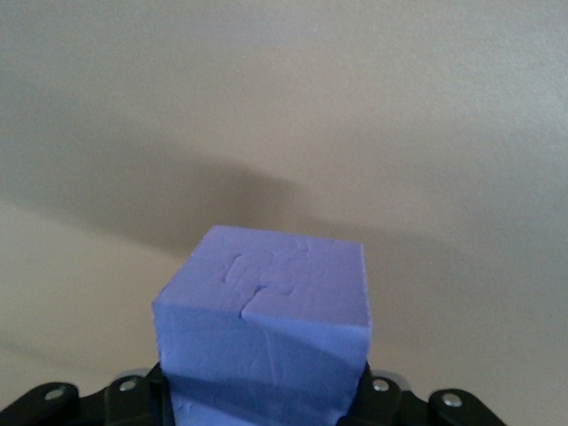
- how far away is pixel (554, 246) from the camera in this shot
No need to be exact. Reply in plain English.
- Measured from the camera, pixel (554, 246) is 22 centimeters away.
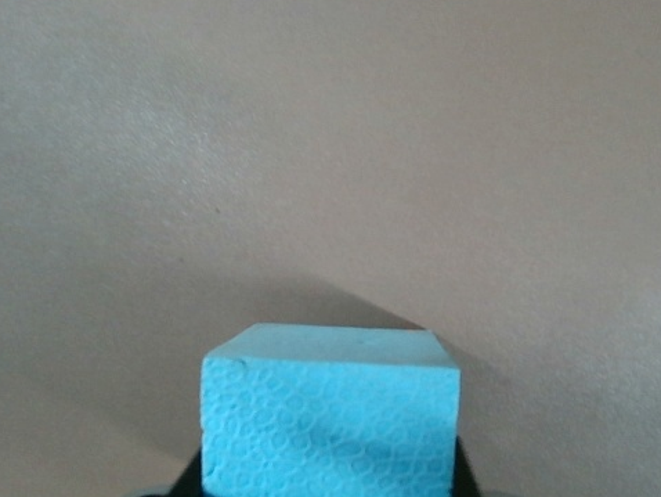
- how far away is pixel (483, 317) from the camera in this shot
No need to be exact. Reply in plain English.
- Measured from the camera, pixel (483, 317) is 18 centimeters away.
